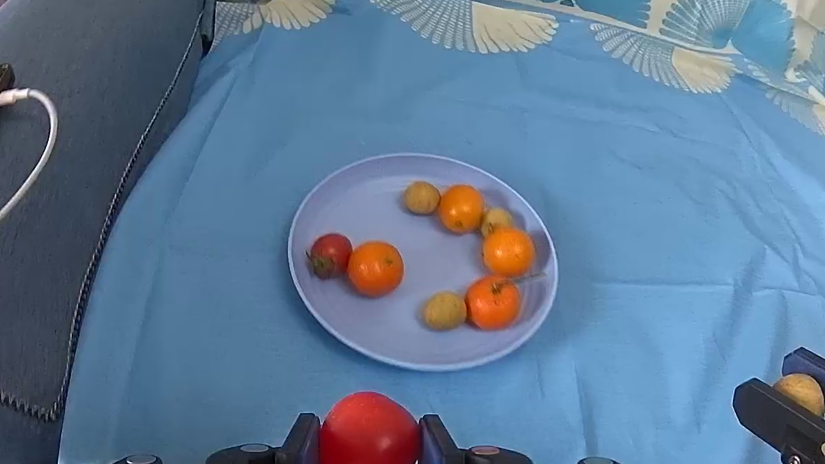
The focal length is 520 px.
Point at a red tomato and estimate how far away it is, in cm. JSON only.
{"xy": [370, 442], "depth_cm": 13.5}
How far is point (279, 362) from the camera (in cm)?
33.3
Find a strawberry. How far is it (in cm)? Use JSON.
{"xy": [329, 256], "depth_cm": 35.4}
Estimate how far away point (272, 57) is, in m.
0.520
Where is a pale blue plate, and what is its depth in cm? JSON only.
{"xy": [436, 355], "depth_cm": 34.1}
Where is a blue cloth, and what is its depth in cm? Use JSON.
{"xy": [666, 226], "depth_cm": 42.5}
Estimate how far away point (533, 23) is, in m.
0.590
